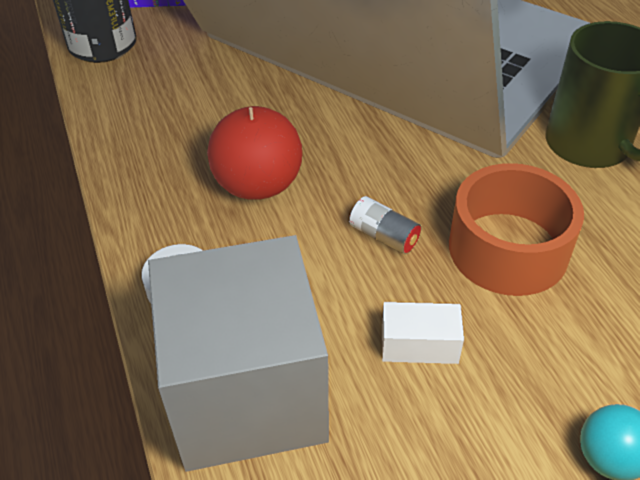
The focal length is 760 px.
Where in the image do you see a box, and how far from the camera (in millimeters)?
(239, 352), 407 millimeters

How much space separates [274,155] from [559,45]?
13.57 inches

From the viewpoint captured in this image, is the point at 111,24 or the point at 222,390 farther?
the point at 111,24

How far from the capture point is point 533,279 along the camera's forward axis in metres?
0.542

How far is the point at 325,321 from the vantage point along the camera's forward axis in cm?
54.2

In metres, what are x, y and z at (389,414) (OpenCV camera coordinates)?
(0.045, 0.113, 0.491)

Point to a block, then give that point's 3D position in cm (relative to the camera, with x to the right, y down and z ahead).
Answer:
(422, 333), at (6.8, 6.2, 50.0)

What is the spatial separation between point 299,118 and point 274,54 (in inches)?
3.17

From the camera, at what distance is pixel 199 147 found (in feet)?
2.203

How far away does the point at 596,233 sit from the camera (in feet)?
1.954

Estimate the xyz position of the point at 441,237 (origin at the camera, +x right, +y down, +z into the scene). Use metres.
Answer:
(0.095, -0.002, 0.595)

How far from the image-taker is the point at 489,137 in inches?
24.78

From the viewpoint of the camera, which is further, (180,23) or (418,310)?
(180,23)

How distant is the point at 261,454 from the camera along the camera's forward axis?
1.543 feet

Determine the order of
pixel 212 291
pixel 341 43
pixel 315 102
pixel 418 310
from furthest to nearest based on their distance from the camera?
pixel 315 102
pixel 341 43
pixel 418 310
pixel 212 291

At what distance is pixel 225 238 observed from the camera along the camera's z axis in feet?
1.960

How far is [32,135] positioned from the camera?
5.859 feet

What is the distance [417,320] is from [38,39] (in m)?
1.858

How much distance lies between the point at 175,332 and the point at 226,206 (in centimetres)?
22.0
